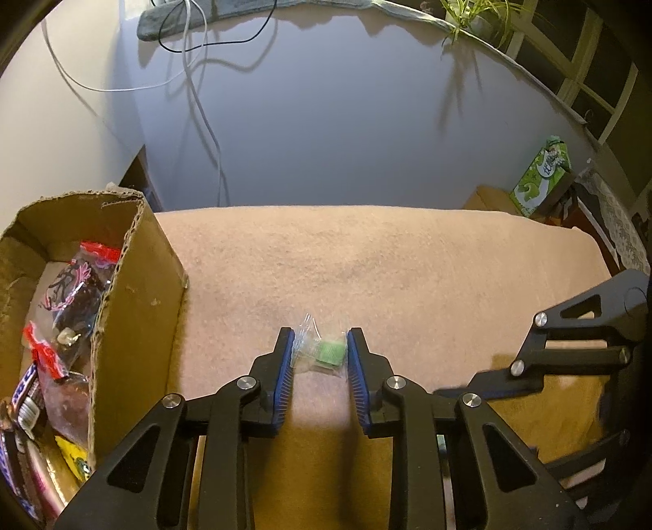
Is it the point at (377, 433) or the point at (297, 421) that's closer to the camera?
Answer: The closer one is the point at (377, 433).
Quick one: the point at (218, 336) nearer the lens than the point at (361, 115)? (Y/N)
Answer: Y
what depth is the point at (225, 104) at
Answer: Close to 15.5 inches.
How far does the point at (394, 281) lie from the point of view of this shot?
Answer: Its depth is about 6.0 inches.
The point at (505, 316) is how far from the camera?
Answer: Roughly 5.9 inches.
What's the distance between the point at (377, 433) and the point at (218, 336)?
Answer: approx 3.7 inches
